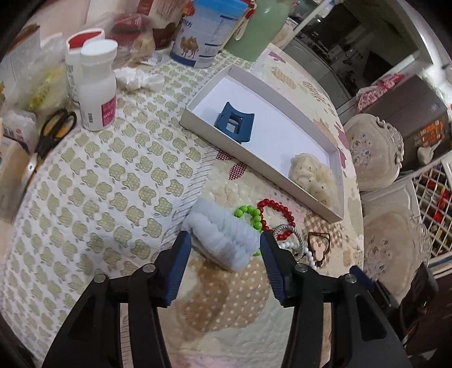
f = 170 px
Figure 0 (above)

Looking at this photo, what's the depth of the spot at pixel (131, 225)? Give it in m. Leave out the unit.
0.158
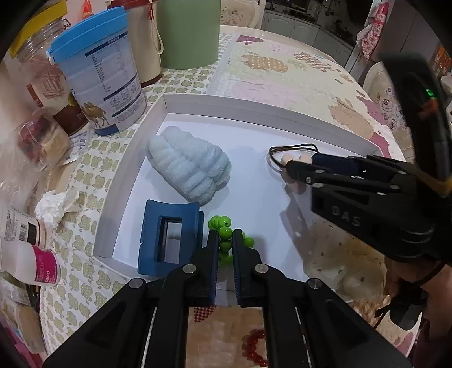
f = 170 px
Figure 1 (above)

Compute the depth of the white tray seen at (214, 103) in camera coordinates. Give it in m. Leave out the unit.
0.203
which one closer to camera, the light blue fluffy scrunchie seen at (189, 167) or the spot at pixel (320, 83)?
light blue fluffy scrunchie seen at (189, 167)
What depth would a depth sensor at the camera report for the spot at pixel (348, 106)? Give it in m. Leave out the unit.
0.284
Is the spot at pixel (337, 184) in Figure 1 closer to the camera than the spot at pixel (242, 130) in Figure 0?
Yes
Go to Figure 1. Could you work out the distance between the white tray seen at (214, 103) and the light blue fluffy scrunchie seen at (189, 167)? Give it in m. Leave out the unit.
0.110
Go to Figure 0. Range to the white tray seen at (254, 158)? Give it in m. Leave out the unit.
0.228
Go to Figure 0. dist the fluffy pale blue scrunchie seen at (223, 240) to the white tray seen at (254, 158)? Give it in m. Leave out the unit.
0.120
